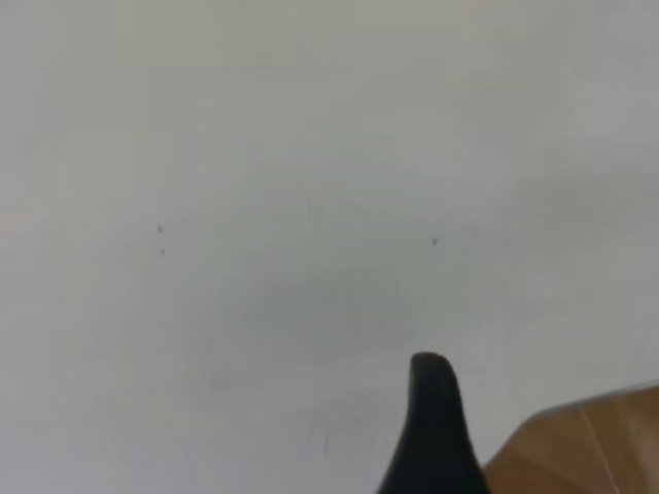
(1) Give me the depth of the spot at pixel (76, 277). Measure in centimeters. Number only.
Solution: 48.3
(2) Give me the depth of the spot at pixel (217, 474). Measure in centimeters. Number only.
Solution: 41.3
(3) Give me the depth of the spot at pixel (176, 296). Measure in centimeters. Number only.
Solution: 47.0
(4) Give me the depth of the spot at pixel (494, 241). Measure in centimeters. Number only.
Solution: 46.7
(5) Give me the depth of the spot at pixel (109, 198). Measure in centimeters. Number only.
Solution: 51.1
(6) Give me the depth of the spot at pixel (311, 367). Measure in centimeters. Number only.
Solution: 43.8
